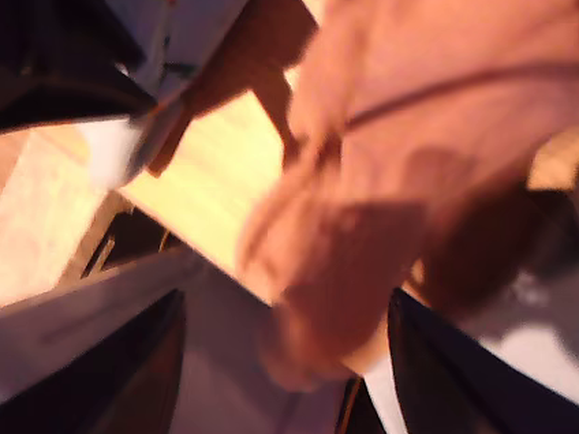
Query: Farther one, the point at (549, 12) or the point at (342, 329)?
Result: point at (342, 329)
Query: Does the point at (90, 17) appear deeper in the image than the point at (404, 186)? Answer yes or no.
Result: no
Query: Which lies at the greater depth: the point at (410, 384) or the point at (372, 51)?
Result: point at (372, 51)
Query: Please report the distance between the lens and the pink sock at (473, 94). I need it in cm.
Result: 19.6
Query: Please estimate how far the pink sock at (473, 94) lies from the point at (342, 329). I need it in cm.
Result: 9.3
Query: Tell me the distance between the point at (328, 186) and the point at (90, 17). I need it in cm.
Result: 9.7
Query: what is distance of the point at (328, 186) to the camera
I need it in cm.
Result: 22.1
Query: how far is it the point at (410, 384) to the point at (404, 186)
I need it in cm.
Result: 10.8
